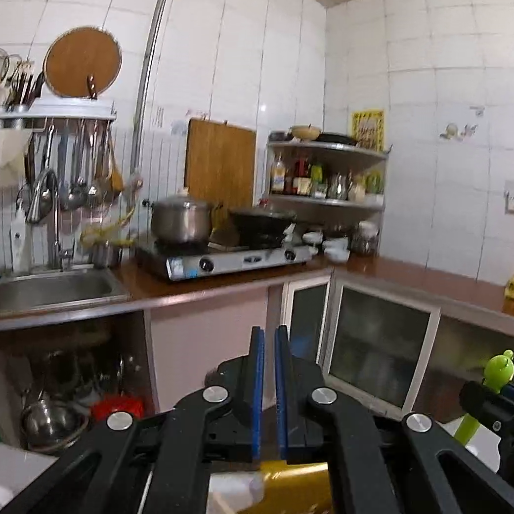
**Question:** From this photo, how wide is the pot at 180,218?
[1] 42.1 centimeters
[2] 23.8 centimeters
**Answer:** [2]

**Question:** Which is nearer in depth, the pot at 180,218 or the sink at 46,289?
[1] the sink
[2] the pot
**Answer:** [1]

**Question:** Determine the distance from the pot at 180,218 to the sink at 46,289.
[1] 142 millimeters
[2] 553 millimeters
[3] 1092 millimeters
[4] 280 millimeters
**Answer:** [2]

